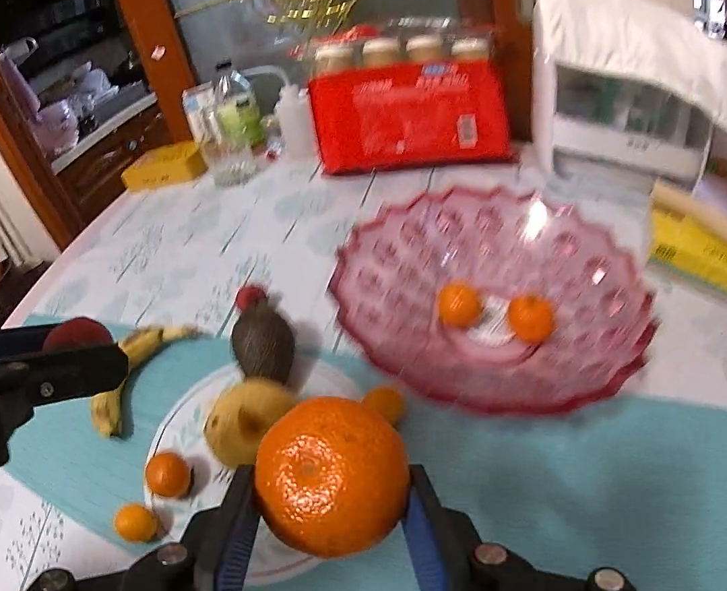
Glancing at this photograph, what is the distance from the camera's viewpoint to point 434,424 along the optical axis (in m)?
0.306

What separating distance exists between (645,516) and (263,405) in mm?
300

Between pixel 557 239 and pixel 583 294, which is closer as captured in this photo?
pixel 583 294

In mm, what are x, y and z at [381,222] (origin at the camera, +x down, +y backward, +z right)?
(-72, -400, 18)

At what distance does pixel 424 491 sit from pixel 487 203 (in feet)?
1.236

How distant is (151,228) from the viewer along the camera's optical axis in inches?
24.00

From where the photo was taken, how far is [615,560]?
0.669ft

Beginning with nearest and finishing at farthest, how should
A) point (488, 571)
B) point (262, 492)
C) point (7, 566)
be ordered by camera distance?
point (488, 571) < point (262, 492) < point (7, 566)

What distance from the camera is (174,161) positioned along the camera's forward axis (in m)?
0.696

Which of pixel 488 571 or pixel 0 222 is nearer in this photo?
pixel 488 571

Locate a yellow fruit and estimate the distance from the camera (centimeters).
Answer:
[241, 420], 26.8 centimeters

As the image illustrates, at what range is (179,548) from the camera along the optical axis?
69mm

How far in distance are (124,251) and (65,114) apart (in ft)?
4.040

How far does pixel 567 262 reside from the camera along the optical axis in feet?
1.234

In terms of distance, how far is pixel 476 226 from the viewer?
0.422 m

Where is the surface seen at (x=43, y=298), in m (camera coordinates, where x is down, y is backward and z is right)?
(-0.020, -0.535, -0.527)

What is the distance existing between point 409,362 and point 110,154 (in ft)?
5.627

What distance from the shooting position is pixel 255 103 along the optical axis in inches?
27.43
